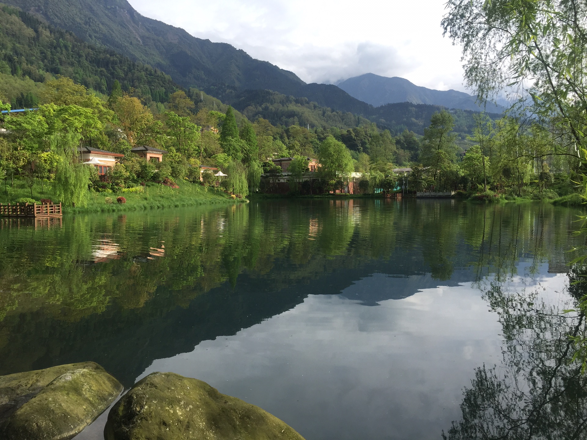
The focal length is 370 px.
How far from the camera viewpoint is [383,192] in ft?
213

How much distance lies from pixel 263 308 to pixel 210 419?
4184mm

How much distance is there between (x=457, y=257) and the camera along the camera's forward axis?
40.3ft

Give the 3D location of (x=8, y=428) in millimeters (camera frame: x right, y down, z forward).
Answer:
(-2510, 1838, 3285)

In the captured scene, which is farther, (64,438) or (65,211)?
(65,211)

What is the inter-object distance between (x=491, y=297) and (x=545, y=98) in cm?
443

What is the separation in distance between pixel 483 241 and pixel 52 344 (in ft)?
49.8

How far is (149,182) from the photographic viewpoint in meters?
39.8

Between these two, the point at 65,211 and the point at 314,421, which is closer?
the point at 314,421

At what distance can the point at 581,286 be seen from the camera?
28.1 ft

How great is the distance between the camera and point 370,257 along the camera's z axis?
40.1 feet

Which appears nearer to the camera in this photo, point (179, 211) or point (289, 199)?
point (179, 211)

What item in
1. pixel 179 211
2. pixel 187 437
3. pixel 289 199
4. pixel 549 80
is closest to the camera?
pixel 187 437

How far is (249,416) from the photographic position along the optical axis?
11.3ft

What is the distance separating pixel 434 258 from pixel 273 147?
70.1m

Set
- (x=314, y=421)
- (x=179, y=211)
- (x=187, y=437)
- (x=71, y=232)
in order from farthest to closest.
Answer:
(x=179, y=211), (x=71, y=232), (x=314, y=421), (x=187, y=437)

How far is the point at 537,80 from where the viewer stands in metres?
8.63

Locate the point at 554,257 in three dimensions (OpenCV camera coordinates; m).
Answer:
(8.25, 1.19, 11.82)

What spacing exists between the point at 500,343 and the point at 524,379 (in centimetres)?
107

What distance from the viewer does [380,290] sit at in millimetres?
8703

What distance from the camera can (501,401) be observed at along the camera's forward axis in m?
4.41

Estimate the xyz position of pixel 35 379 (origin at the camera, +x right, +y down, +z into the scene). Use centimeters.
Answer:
(-297, 183, 430)

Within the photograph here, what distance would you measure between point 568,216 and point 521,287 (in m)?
20.5
